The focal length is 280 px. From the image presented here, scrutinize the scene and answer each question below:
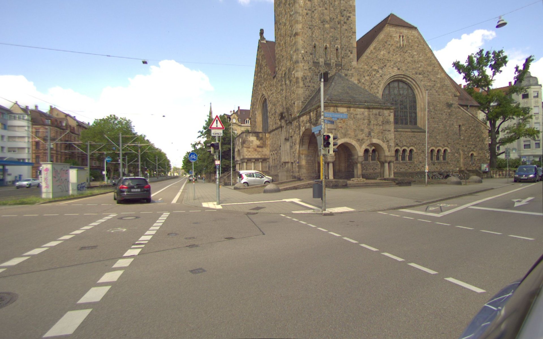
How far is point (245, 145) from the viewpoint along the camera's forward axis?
37.1m

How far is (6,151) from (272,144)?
254ft

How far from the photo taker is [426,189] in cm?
1919

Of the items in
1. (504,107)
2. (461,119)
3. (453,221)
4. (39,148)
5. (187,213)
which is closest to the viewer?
(453,221)

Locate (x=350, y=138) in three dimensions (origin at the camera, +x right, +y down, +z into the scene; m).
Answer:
(6.93, -2.23, 23.51)

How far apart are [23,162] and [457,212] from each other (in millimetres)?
78158

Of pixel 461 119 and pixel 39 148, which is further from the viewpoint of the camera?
pixel 39 148

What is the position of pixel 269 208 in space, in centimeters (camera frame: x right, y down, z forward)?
(10, 185, 1267)

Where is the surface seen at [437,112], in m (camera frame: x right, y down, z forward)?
(21.09, -6.49, 35.00)

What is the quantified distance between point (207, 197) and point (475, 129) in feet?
125

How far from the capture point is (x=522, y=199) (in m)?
13.5

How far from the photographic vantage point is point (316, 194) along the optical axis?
1188 centimetres

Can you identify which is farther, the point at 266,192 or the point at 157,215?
the point at 266,192

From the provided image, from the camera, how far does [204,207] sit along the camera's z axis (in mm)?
13815

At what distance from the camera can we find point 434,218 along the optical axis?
30.3ft

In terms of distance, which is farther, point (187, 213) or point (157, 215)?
point (187, 213)

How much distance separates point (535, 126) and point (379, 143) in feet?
196

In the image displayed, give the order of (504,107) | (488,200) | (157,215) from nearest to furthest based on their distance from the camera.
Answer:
(157,215) → (488,200) → (504,107)

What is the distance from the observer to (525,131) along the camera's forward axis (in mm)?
50289

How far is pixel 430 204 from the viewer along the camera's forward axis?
42.8 ft

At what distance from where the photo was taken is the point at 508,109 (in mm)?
51343

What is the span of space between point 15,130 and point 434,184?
313 feet

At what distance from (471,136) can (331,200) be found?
34.0m
